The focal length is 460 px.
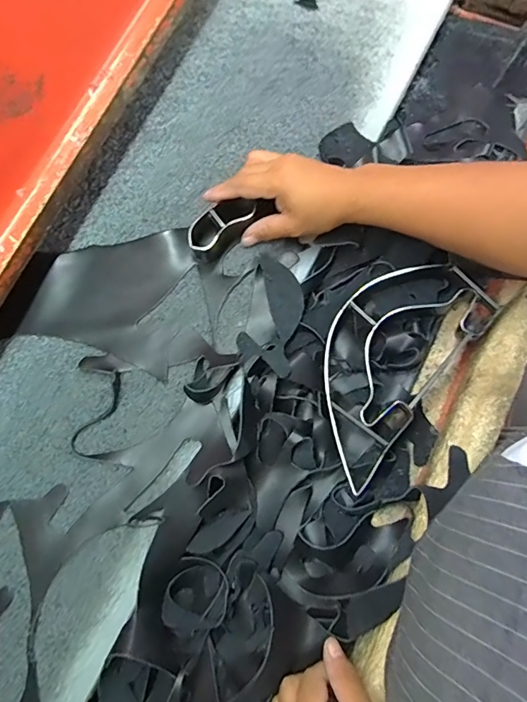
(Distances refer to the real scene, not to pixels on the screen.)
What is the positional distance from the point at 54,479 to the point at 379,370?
1.094 ft

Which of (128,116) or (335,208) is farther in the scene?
(128,116)

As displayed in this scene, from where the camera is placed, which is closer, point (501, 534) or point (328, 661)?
point (501, 534)

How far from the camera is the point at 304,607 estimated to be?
1.325 ft

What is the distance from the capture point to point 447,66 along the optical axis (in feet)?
1.85

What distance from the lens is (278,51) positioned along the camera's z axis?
531 millimetres

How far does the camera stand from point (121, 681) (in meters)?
0.40

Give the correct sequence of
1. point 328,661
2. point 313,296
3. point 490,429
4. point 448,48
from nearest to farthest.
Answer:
point 328,661 < point 490,429 < point 313,296 < point 448,48

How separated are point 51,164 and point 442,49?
0.49 meters

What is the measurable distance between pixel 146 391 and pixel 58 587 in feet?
0.63

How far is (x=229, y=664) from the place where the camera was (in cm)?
39.9

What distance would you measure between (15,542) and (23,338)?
0.19m

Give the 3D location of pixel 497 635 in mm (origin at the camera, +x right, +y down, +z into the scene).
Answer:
(113, 138, 221)

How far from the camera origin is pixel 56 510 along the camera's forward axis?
0.42 meters

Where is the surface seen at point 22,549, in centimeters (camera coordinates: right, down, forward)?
(-22.1, 18.2, 41.9)

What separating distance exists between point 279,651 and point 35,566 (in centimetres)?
23.1

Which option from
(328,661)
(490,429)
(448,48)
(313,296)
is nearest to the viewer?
(328,661)

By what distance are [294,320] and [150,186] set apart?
22.0 centimetres

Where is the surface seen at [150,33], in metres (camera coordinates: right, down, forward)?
(-0.113, -0.318, 0.457)

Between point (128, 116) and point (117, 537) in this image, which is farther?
point (128, 116)

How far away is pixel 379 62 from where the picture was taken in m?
0.53

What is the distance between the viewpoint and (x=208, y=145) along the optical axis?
51.0 centimetres

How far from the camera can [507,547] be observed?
0.771 feet
